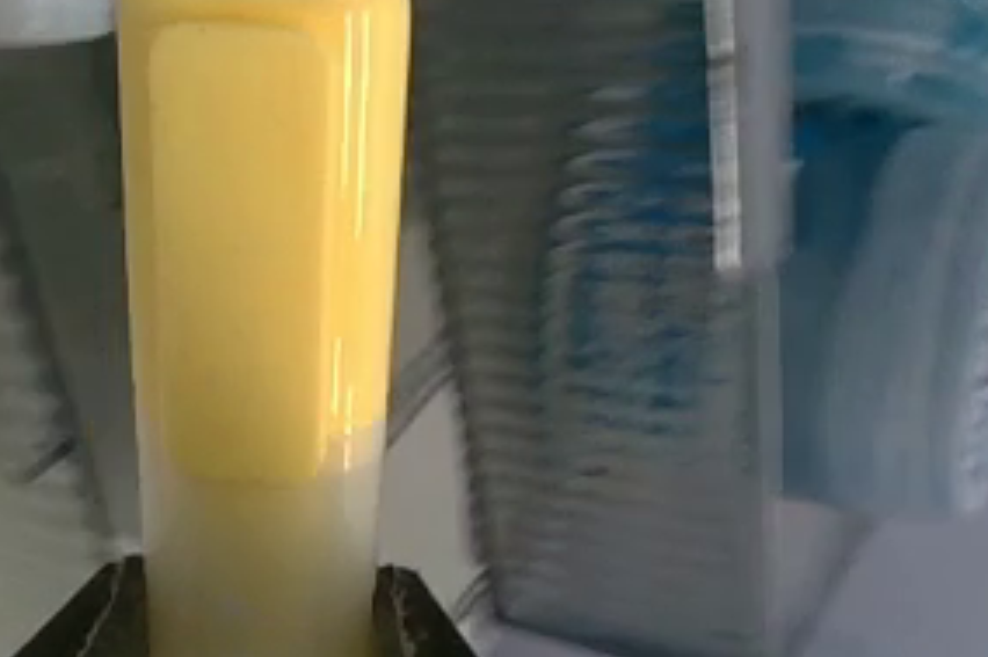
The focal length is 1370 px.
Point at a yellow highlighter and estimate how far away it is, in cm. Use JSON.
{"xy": [259, 39], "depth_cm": 10.4}
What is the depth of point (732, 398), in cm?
19.1
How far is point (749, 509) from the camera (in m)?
0.202
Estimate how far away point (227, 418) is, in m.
0.120
